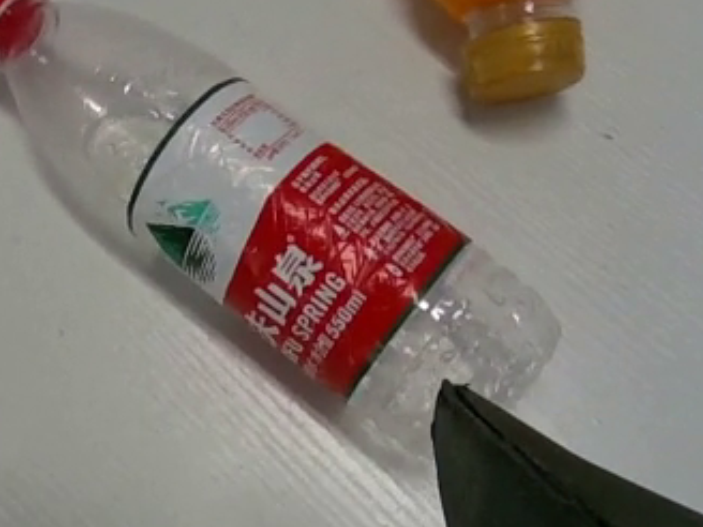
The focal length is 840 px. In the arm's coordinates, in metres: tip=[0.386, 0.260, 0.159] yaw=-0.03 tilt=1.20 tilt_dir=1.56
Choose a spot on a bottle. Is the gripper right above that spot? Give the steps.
Bottle: at (359, 281)
Going straight down, the gripper lands at: (245, 487)
Offset right in the picture ≈ 0.035 m
Offset up in the picture ≈ 0.050 m
Picture right, in the arm's axes = (cos(yaw), sin(yaw)) = (cos(-0.03), sin(-0.03)) = (1.000, -0.030)
Picture up, in the arm's axes = (-sin(yaw), cos(yaw)) = (0.030, 1.000)
Move = offset right × picture right + offset up × picture up = 0.035 × (1.000, -0.030) + 0.050 × (0.030, 1.000) = (0.037, 0.049) m
New position = tip + move = (0.386, 0.260) + (0.037, 0.049) = (0.423, 0.309) m
Distance to move = √(0.037² + 0.049²) = 0.061 m
Lined up (within 0.02 m)? 0.061 ≥ 0.02, so no
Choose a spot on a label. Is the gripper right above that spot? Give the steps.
Label: at (301, 238)
Going straight down, the gripper lands at: (245, 487)
Offset right in the picture ≈ 0.018 m
Offset up in the picture ≈ 0.064 m
Picture right, in the arm's axes = (cos(yaw), sin(yaw)) = (cos(-0.03), sin(-0.03)) = (1.000, -0.030)
Picture up, in the arm's axes = (-sin(yaw), cos(yaw)) = (0.030, 1.000)
Move = offset right × picture right + offset up × picture up = 0.018 × (1.000, -0.030) + 0.064 × (0.030, 1.000) = (0.020, 0.063) m
New position = tip + move = (0.386, 0.260) + (0.020, 0.063) = (0.406, 0.323) m
Distance to move = √(0.020² + 0.063²) = 0.066 m
Lined up (within 0.02 m)? 0.066 ≥ 0.02, so no
